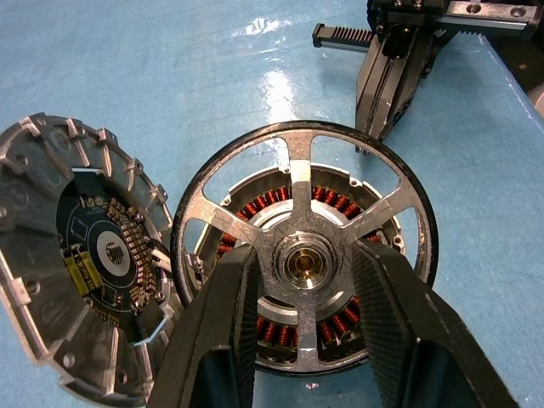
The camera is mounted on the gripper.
Operator: Can you tell how far the spoked rotor at (302, 254) is from the camera in millimeters?
Robot: 96
Operator: Depth to the spot at (320, 93), please. Give it in millimeters.
Robot: 224
Operator: Which has the larger depth value, the spot at (212, 82) or the spot at (365, 316)?
Robot: spot at (212, 82)
Operator: How much farther from the camera is the spot at (153, 283) than the spot at (321, 131) in millimeters?
Robot: 34
